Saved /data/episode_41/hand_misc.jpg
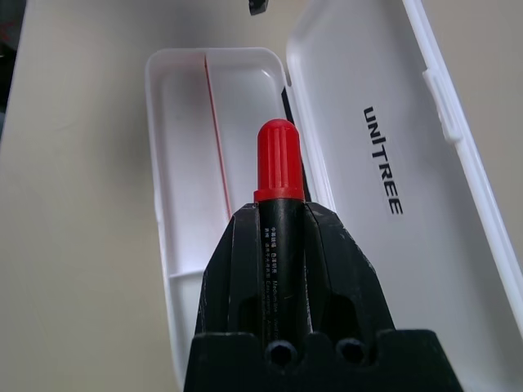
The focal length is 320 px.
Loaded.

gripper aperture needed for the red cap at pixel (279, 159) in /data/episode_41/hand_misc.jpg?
Approx. 0.7 inches.
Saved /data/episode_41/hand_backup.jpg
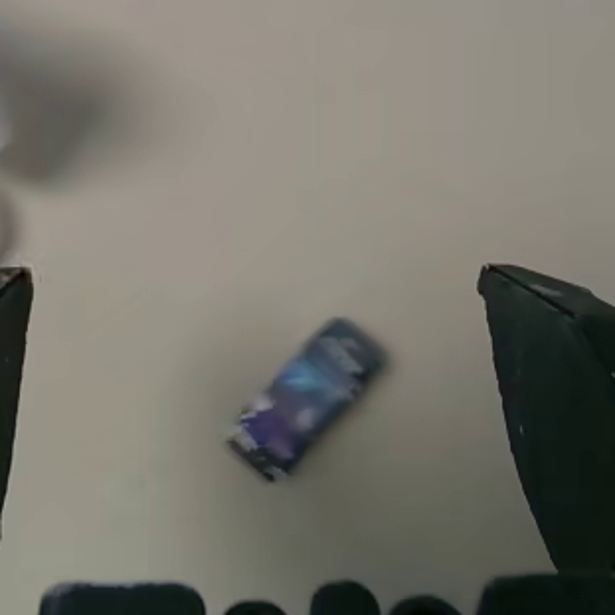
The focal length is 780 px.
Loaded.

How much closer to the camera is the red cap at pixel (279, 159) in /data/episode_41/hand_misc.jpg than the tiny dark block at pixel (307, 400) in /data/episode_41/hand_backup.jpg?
2.5 inches.
